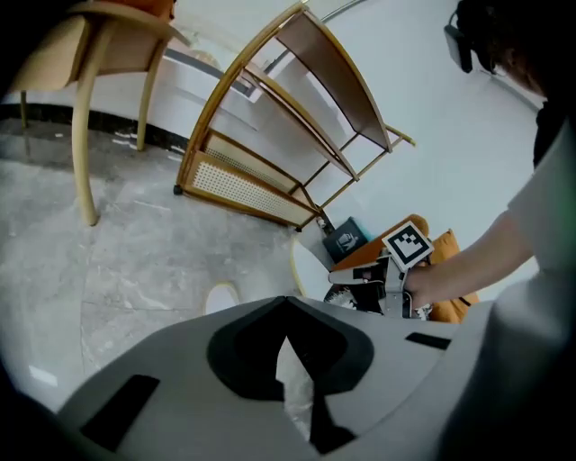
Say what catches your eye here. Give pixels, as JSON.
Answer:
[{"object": "wooden chair", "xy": [85, 108]}]

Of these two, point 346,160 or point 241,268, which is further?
point 346,160

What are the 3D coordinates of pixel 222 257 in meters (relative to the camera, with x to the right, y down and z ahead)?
(-0.206, 0.084, 0.417)

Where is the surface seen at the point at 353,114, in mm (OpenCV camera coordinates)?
(320, -554, 487)

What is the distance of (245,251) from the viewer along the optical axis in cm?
49.2

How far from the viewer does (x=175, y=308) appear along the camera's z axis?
24.1 centimetres

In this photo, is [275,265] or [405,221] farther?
[275,265]

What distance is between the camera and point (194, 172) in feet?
1.214

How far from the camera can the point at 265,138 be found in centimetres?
61.8

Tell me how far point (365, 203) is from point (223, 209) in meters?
1.043

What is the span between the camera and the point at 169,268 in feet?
0.928

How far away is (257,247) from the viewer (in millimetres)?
550

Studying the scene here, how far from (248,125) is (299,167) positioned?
0.398m

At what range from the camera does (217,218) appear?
1.610 feet

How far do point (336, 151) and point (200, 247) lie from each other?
57.2 centimetres

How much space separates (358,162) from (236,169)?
92.4 cm

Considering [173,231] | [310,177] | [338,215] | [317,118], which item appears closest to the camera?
[173,231]

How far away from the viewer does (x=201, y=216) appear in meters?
0.443
